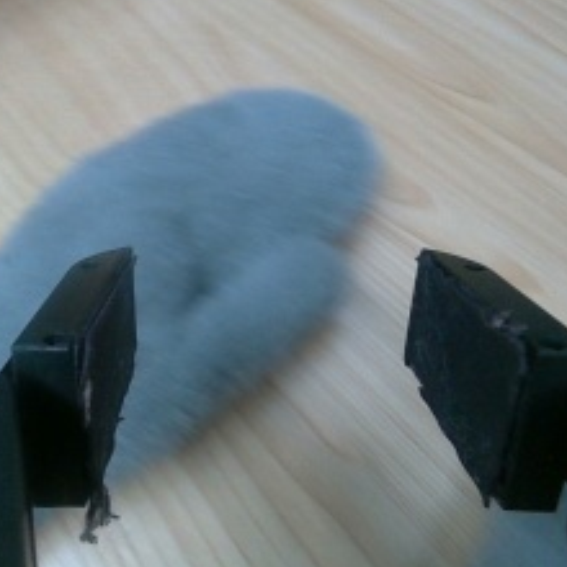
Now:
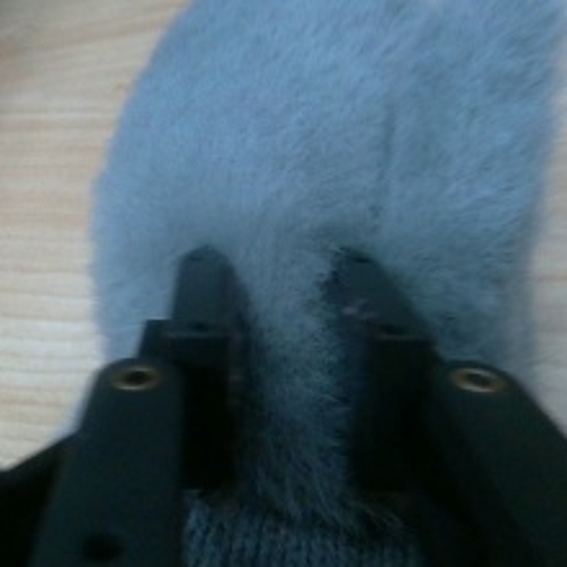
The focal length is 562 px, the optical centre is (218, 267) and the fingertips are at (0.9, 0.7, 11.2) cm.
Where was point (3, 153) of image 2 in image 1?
[92, 11]
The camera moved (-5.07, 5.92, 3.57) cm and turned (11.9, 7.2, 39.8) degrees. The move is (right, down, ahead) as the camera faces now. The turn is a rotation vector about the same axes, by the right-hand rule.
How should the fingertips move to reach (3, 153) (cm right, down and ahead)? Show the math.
In image 1: (92, 11)
Lens distortion: small
Corrected for the turn = (92, 11) rotated by (-11.9, -7.2, -39.8) degrees = (-70, 284)
Shift in y = 284 - 153 = 131 px
Pixels from centre = 284 - 267 = 17 px
Depth = (focal length * move down - pixels from centre * move ahead) / shift = (562 * 5.92 - 17 * 3.57) / 131 = (3327.04 - 60.69) / 131 = 3266.35 / 131 = 24.9 cm
Right of the camera = (x - centre x) * depth / focal length = (3 - 218) * 24.9 / 562 = -9.5 cm
Down from the camera = (y - centre y) * depth / focal length = (153 - 267) * 24.9 / 562 = -5.1 cm
From the fingertips = (right, down, depth) - fingertips = (-9.5, -5.1, 24.9) - (0.9, 0.7, 11.2) = (-10.4, -5.8, 13.7) cm
Would the fingertips close on that exact spot? no
